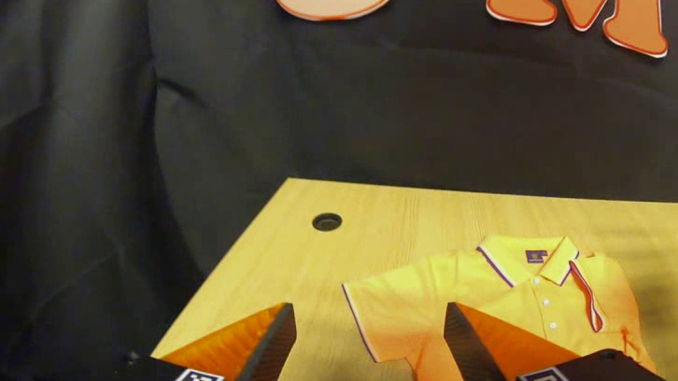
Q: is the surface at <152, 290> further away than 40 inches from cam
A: no
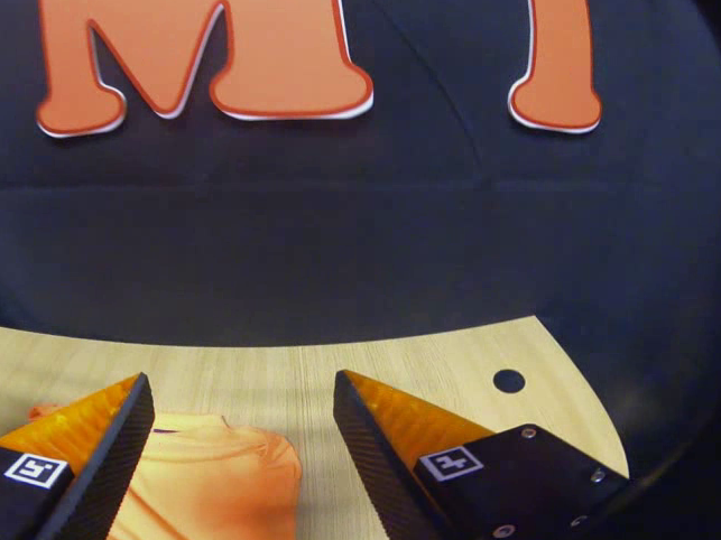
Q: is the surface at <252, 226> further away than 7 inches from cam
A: yes
